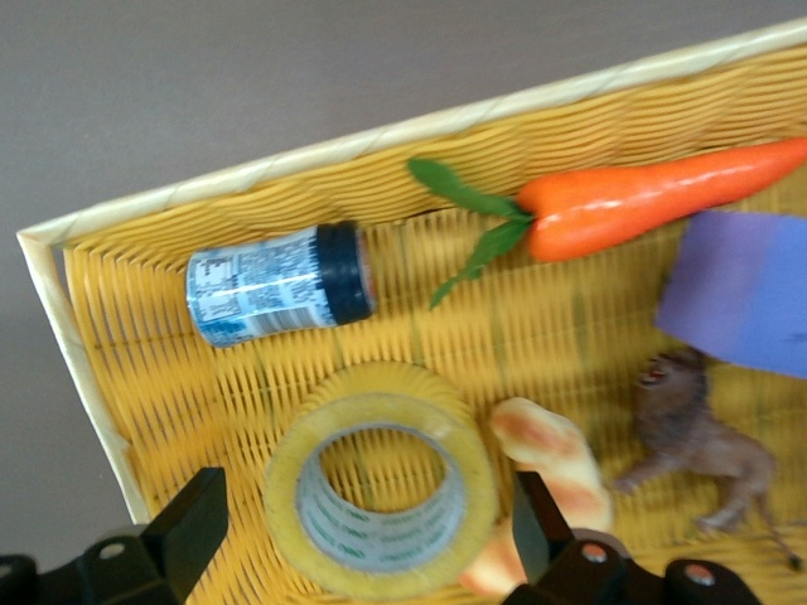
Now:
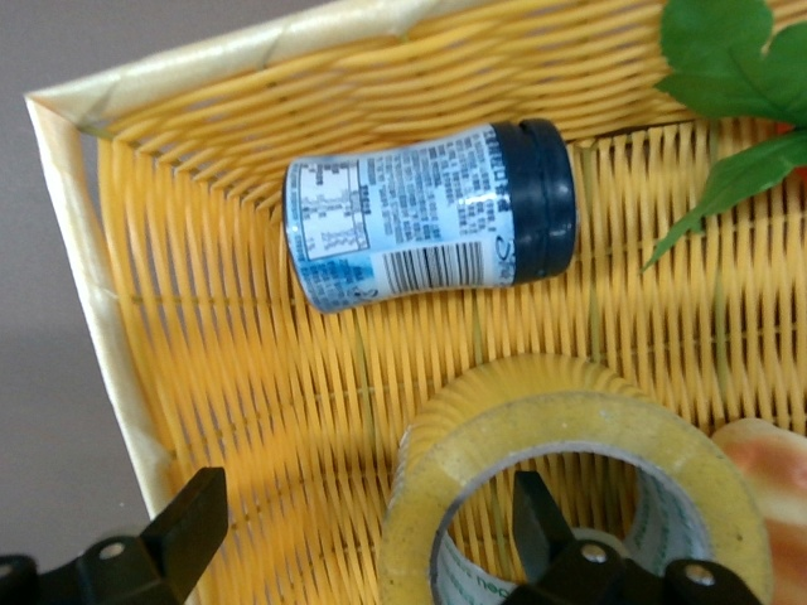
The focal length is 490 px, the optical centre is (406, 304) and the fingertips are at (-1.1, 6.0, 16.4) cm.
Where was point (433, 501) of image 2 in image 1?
[293, 461]
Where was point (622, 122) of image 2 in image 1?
[418, 210]
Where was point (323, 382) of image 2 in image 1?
[235, 385]
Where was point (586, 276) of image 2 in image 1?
[406, 308]
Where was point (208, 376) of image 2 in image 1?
[151, 389]
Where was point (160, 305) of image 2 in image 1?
[114, 348]
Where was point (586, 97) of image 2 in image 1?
[385, 202]
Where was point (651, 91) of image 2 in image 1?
[427, 195]
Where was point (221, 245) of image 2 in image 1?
[153, 302]
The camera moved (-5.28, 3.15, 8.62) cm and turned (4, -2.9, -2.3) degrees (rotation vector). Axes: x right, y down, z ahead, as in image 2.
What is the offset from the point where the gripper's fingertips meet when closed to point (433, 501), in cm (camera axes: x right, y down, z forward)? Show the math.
Same point in image 1: (293, 461)
Lens distortion: small
With the camera's turn undone = (293, 461) rotated by (-4, 2.9, 2.3) degrees = (309, 493)
Disparity in x = 309 - 433 = -124 px
Pixels from centre = 309 - 406 = -97 px
Depth = (focal length · move right - pixels from centre · move ahead) / disparity = (490 · (-5.28) - (-97) · 8.62) / (-124) = (-2587.2 - (-836.14)) / (-124) = -1751.06 / (-124) = 14.1 cm
Right of the camera = (x - centre x) · depth / focal length = (433 - 406) · 14.1 / 490 = 0.8 cm
Down from the camera = (y - centre y) · depth / focal length = (501 - 304) · 14.1 / 490 = 5.7 cm
From the fingertips = (right, down, depth) - fingertips = (0.8, 5.7, 14.1) - (-1.1, 6.0, 16.4) = (1.9, -0.3, -2.3) cm
Between the fingers? yes
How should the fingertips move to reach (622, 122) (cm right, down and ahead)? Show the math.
Same point in image 1: (418, 210)
Lens distortion: small
With the camera's turn undone = (418, 210) rotated by (-4, 2.9, 2.3) degrees = (446, 246)
Disparity in x = 446 - 622 = -176 px
Pixels from centre = 446 - 406 = 40 px
Depth = (focal length · move right - pixels from centre · move ahead) / disparity = (490 · (-5.28) - 40 · 8.62) / (-176) = (-2587.2 - 344.8) / (-176) = -2932 / (-176) = 16.7 cm
Right of the camera = (x - centre x) · depth / focal length = (622 - 406) · 16.7 / 490 = 7.4 cm
Down from the camera = (y - centre y) · depth / focal length = (122 - 304) · 16.7 / 490 = -6.2 cm
From the fingertips = (right, down, depth) - fingertips = (7.4, -6.2, 16.7) - (-1.1, 6.0, 16.4) = (8.5, -12.2, 0.3) cm
Between the fingers? no
